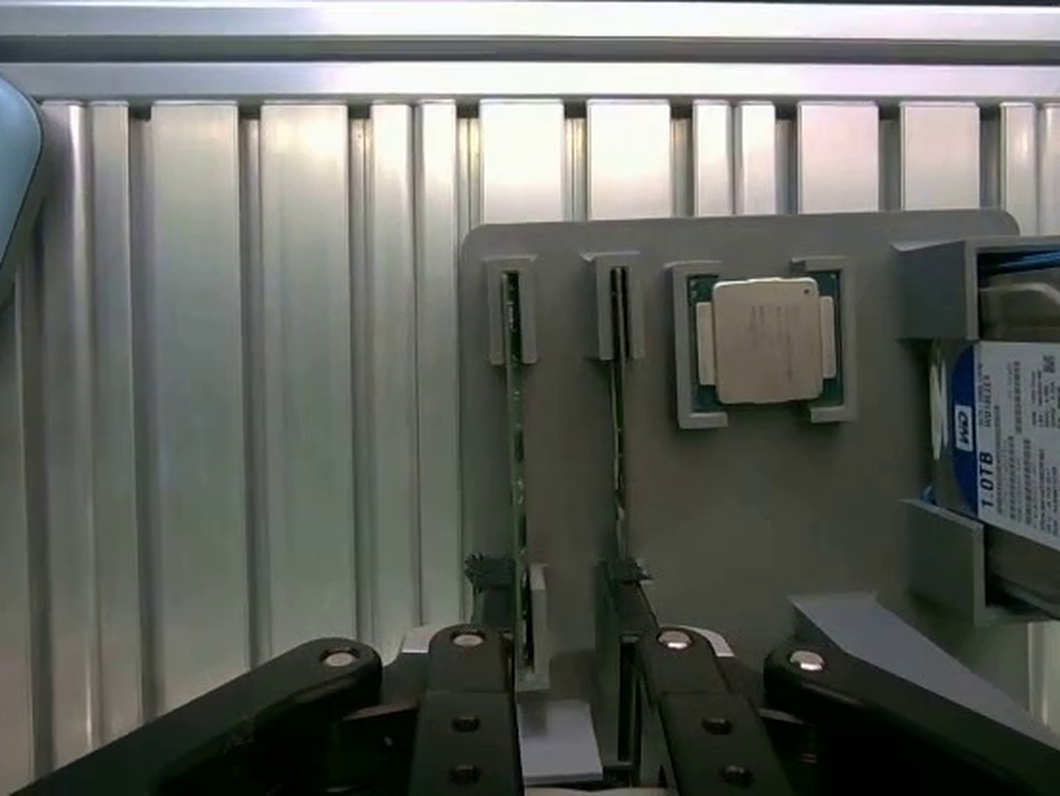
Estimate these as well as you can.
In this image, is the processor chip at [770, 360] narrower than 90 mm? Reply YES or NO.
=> YES.
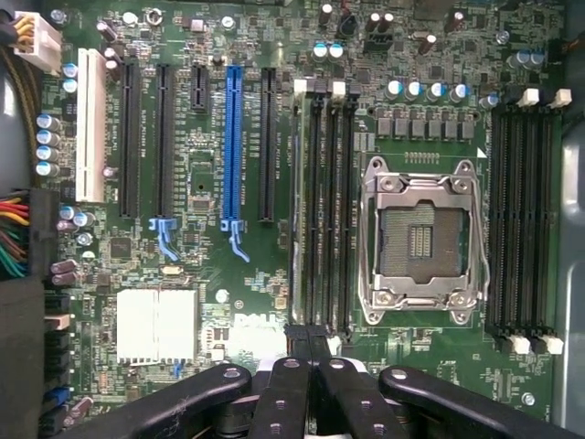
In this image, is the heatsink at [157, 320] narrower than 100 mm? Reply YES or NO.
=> YES.
